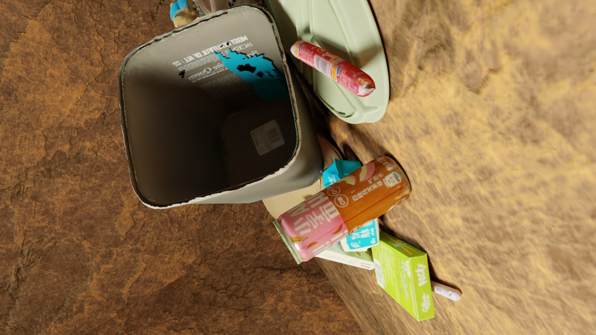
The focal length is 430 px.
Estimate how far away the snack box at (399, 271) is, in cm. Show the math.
Edges: (380, 232), (433, 317)
True size: about 14.4 cm
Size in the image = sqrt((433 - 380)^2 + (317 - 232)^2) = 100 px
Depth = focal length * true size / size in the image = 430 * 14.4 / 100 = 61.9 cm
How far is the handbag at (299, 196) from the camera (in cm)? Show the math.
Edges: (333, 145), (272, 217)
True size: about 16.2 cm
Size in the image = sqrt((333 - 272)^2 + (217 - 145)^2) = 94 px
Depth = focal length * true size / size in the image = 430 * 16.2 / 94 = 74.1 cm
